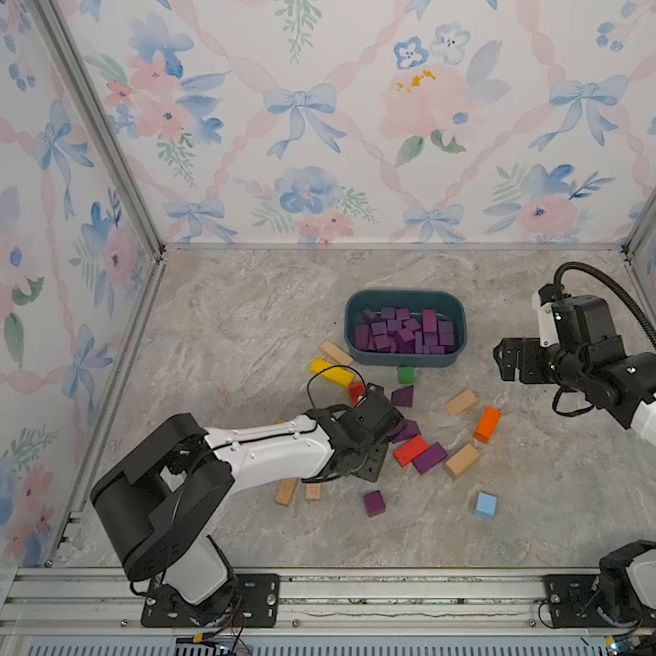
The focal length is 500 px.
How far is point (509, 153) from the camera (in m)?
1.070
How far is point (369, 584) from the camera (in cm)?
78.3
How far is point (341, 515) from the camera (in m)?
0.841
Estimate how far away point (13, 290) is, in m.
0.762
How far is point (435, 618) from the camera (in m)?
0.746
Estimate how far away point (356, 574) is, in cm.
79.1
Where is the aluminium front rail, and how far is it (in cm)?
(333, 620), 74.5 cm
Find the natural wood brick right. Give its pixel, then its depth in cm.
(467, 400), 96.5 cm
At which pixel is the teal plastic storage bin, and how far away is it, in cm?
(404, 328), 104.1 cm
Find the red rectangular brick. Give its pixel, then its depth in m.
(404, 454), 0.897 m
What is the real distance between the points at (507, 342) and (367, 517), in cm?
37.9
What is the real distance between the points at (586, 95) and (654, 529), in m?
0.792
